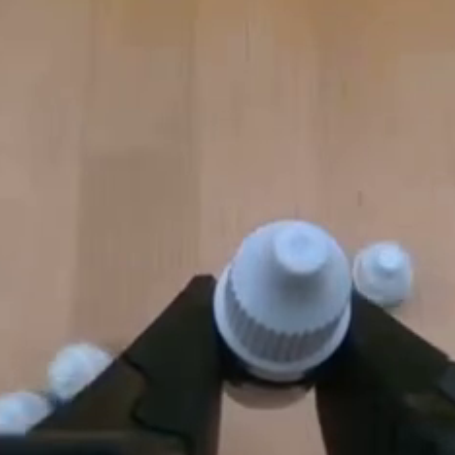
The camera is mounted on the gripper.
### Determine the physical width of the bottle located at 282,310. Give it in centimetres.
Maybe 1.9 cm.

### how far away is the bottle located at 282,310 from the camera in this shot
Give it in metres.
Around 0.074 m.

